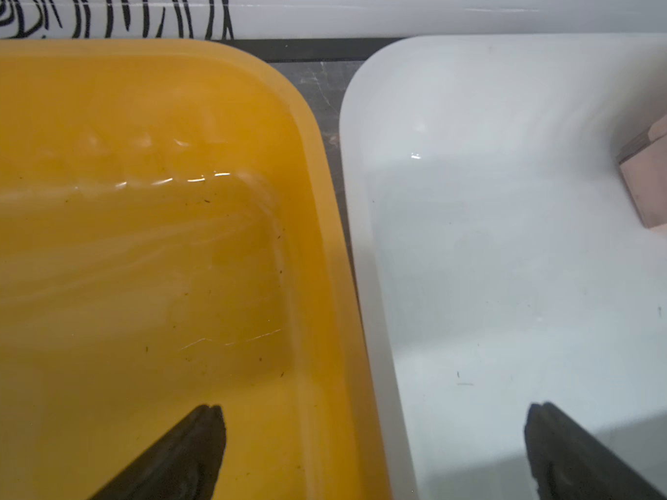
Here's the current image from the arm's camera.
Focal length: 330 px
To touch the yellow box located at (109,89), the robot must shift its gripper 0.106 metres to the left, 0.077 metres up and 0.080 metres forward.
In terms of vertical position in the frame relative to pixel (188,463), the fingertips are further up.
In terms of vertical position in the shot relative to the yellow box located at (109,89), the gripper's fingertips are further down.
